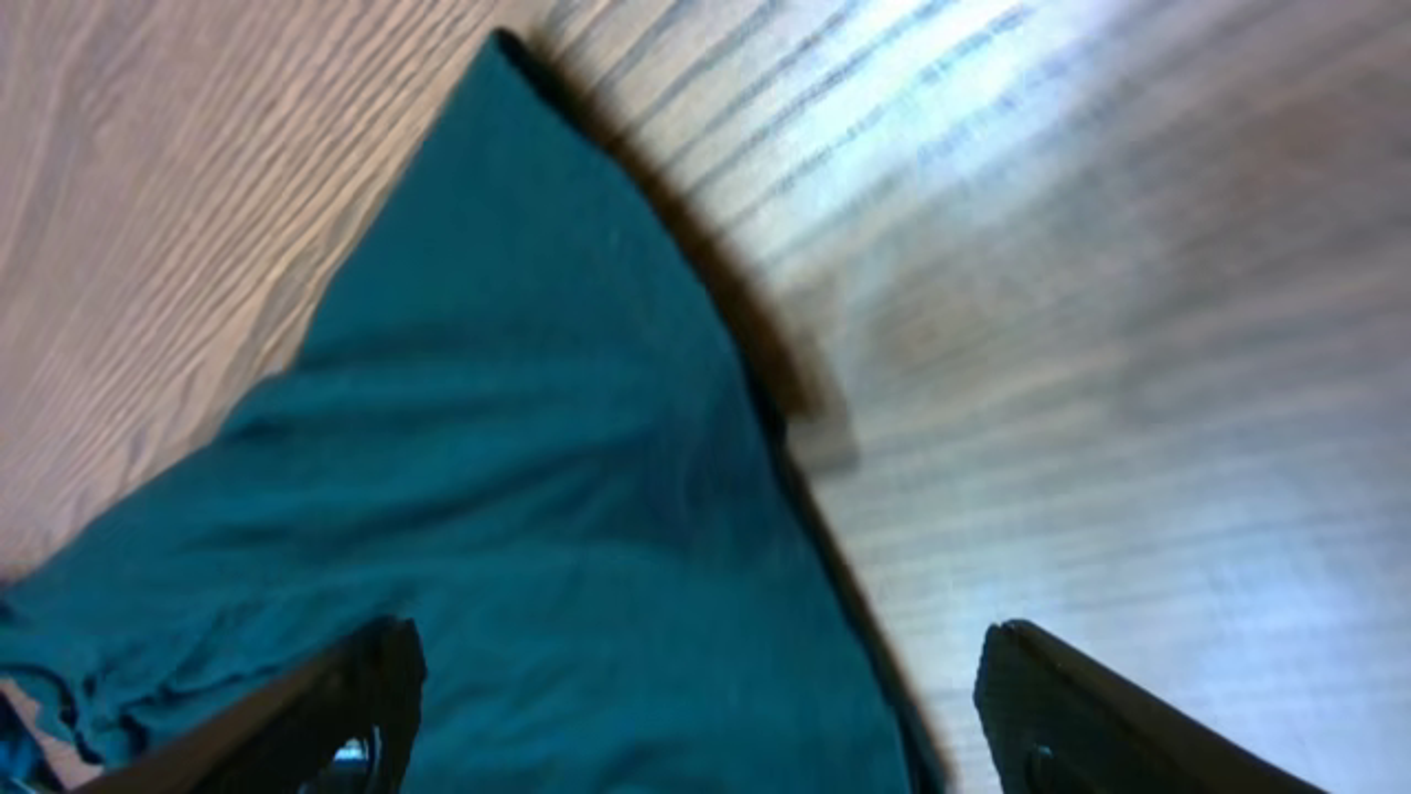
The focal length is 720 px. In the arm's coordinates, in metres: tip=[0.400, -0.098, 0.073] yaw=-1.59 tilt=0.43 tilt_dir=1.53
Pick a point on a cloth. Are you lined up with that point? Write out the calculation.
Cloth: pixel (492, 477)
Going straight down, the gripper lands at: (851, 417)
Offset right in the image ≈ -0.101 m
Offset up in the image ≈ -0.038 m
Image right, in the arm's axes = (cos(yaw), sin(yaw)) = (cos(-1.59), sin(-1.59)) = (-0.019, -1.000)
Image up, in the arm's axes = (-sin(yaw), cos(yaw)) = (1.000, -0.019)
Move = offset right × image right + offset up × image up = -0.101 × (-0.019, -1.000) + (-0.038) × (1.000, -0.019) = (-0.036, 0.102) m
Goal = tip + move = (0.400, -0.098) + (-0.036, 0.102) = (0.364, 0.004) m
Distance to move = √((-0.036)² + 0.102²) = 0.108 m
Lined up (within 0.02 m)? 0.108 ≥ 0.02, so no
